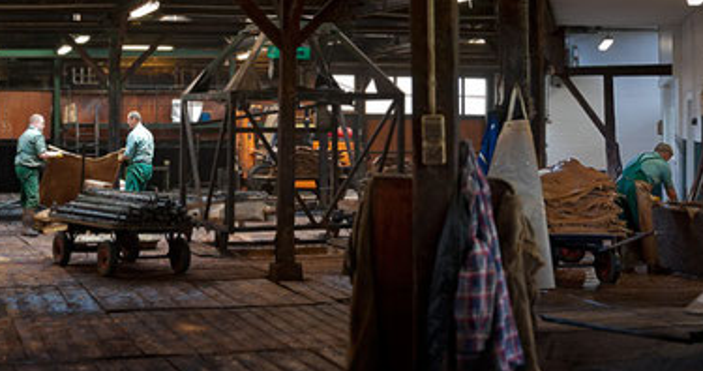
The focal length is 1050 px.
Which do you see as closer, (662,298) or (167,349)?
(167,349)

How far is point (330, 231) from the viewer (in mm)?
14834

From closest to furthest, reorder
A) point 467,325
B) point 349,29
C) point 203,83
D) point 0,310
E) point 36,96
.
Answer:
1. point 467,325
2. point 0,310
3. point 203,83
4. point 349,29
5. point 36,96

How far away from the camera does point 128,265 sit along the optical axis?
13.0 meters

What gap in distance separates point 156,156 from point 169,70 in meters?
2.95

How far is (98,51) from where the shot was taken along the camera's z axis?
29.6 m

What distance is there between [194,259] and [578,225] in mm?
5178

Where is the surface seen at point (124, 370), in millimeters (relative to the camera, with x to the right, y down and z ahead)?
(-1493, 1215, 6829)

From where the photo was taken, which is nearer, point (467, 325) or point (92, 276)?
point (467, 325)

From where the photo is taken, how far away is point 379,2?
16697 millimetres

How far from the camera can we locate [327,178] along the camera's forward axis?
1675 centimetres

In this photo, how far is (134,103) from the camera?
30057 millimetres

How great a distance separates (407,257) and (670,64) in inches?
666

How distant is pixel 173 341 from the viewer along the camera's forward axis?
7.84m

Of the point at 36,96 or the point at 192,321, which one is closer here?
the point at 192,321

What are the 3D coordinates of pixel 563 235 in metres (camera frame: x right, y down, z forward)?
(2.26, 0.53, 11.36)

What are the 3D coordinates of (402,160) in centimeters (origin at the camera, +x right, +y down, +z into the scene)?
(66, -33, 1395)

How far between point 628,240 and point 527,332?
7.81 m

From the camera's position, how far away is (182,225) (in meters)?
11.9

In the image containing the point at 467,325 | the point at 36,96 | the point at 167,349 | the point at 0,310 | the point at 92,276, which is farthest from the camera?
the point at 36,96

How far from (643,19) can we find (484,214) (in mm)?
14960

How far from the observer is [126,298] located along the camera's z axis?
10090 mm

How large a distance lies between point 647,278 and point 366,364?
9176 millimetres
